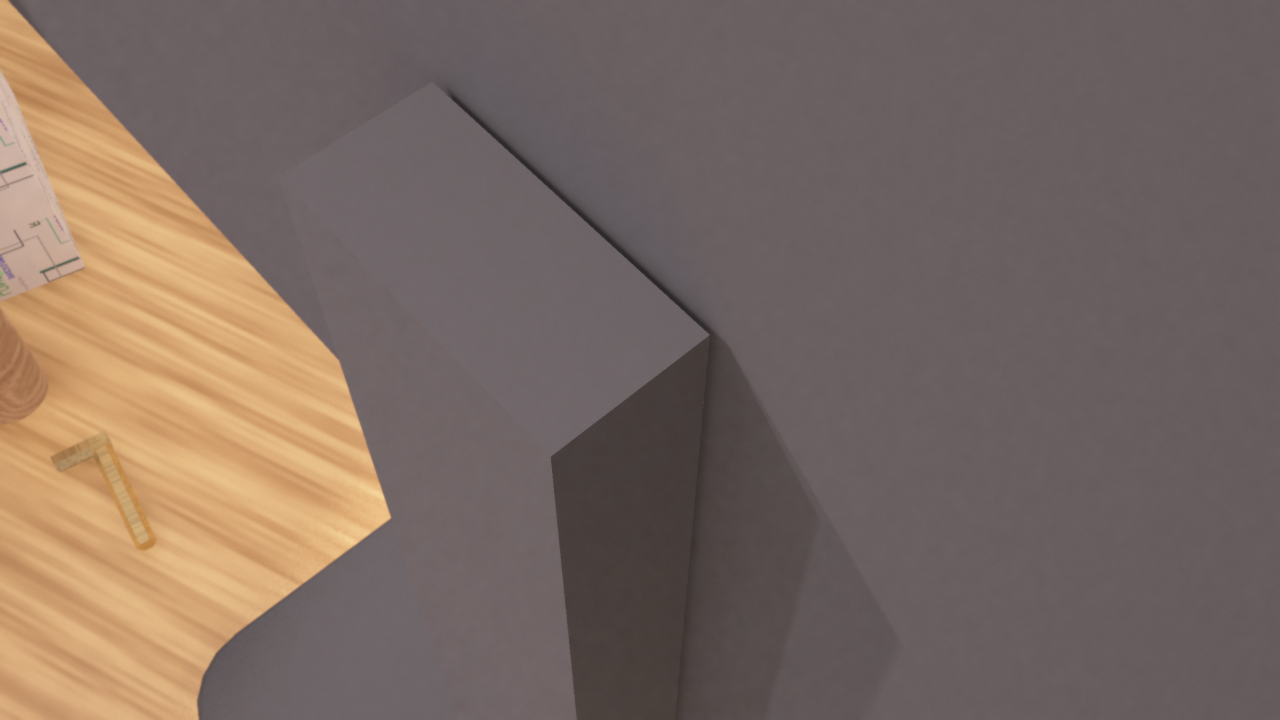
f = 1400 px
From the lens, the hex key at (113, 482) is about 463 millimeters away.
The depth of the point at (21, 12) is 414 millimeters.
Measured from the camera, the point at (13, 23) is 583 millimeters away.
Along the camera's viewing axis, the point at (265, 488) is 469 millimeters out.
The front-to-back separation from the point at (828, 498) back to the point at (354, 581) is 267 millimeters.
The camera sees the point at (23, 175) at a depth of 469 millimeters.
Looking through the camera, the point at (1083, 43) is about 97 millimeters away.
